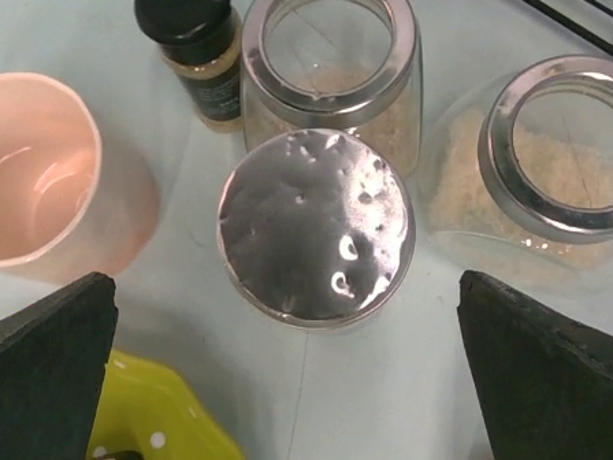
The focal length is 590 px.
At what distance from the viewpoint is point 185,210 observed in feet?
1.06

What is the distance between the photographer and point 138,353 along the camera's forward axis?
310 mm

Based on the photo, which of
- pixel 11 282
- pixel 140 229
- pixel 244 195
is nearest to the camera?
pixel 244 195

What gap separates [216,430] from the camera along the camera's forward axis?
0.902 ft

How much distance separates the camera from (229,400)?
30.1cm

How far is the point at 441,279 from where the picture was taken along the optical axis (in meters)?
0.30

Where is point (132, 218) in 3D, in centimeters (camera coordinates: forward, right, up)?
(28.1, -8.5, 0.6)

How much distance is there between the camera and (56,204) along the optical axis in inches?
12.85

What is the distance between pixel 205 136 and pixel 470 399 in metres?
0.20

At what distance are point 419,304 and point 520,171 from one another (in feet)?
0.36

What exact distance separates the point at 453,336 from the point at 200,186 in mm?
156

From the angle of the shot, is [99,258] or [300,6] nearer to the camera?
[300,6]

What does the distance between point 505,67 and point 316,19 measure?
0.466ft

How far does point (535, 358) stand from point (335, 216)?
0.07 meters

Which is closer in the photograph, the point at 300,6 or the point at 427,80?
the point at 300,6

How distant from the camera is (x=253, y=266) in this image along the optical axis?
0.542 feet

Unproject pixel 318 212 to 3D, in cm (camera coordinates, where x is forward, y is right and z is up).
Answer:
(16.7, 0.3, 0.5)

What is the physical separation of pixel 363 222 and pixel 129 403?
19.1 cm

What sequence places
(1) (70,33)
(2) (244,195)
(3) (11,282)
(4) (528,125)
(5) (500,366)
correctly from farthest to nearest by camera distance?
(1) (70,33), (3) (11,282), (4) (528,125), (2) (244,195), (5) (500,366)

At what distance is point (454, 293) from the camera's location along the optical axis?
0.995ft

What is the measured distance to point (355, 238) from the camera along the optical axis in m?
0.17

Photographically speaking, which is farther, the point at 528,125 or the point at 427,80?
the point at 427,80

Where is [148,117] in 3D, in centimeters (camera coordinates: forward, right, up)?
(33.8, -9.2, 6.6)
